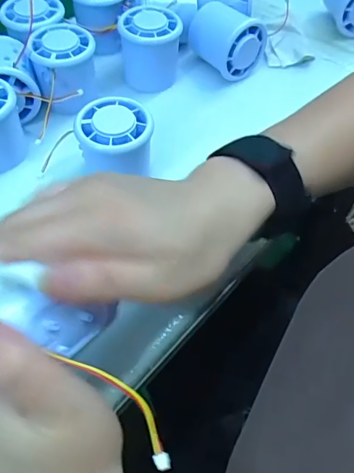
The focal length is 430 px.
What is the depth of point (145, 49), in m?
0.370
